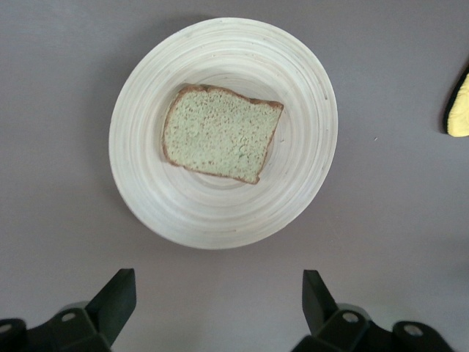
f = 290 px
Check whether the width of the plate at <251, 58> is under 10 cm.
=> No
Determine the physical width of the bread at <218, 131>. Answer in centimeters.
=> 14.1 cm
